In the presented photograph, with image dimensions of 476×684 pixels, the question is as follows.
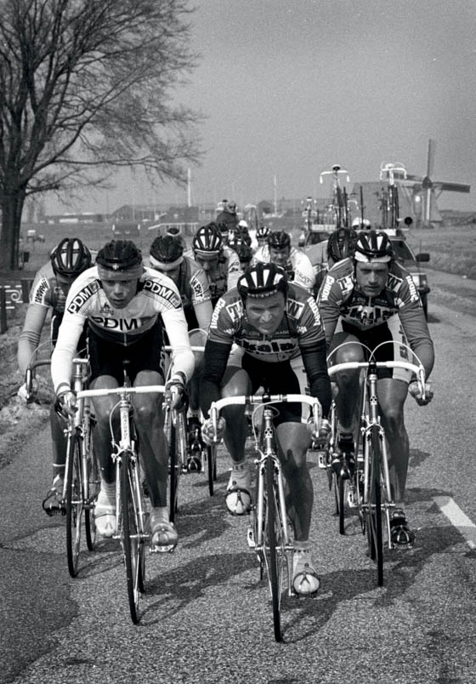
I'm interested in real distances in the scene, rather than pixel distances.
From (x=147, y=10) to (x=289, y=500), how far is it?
120ft

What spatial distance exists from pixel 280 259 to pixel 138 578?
6652 millimetres

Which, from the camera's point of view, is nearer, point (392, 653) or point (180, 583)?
point (392, 653)

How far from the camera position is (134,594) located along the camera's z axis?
17.7 feet

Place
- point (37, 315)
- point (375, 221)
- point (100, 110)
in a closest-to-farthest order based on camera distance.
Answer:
point (37, 315) < point (100, 110) < point (375, 221)

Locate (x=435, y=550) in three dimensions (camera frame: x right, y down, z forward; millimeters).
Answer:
(1252, 1322, 6695)

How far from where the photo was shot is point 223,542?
7.10 meters

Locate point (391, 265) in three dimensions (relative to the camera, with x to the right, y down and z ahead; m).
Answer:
(1.05, -0.53, 7.26)

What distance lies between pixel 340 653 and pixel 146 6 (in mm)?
37381

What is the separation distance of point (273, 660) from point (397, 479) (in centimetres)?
204

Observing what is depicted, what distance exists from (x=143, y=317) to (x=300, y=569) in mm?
1781

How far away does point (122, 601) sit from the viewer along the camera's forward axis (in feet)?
19.2

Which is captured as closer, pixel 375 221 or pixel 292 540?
pixel 292 540

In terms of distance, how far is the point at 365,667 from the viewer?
189 inches

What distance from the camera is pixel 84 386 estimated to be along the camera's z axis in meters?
6.77

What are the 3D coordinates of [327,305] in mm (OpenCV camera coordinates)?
(625, -252, 7367)

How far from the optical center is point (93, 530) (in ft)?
23.5

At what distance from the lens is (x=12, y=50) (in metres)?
40.6

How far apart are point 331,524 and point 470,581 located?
155 centimetres

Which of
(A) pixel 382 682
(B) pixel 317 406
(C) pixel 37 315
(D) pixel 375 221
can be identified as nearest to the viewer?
(A) pixel 382 682

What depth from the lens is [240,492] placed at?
271 inches

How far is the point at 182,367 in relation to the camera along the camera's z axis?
619cm
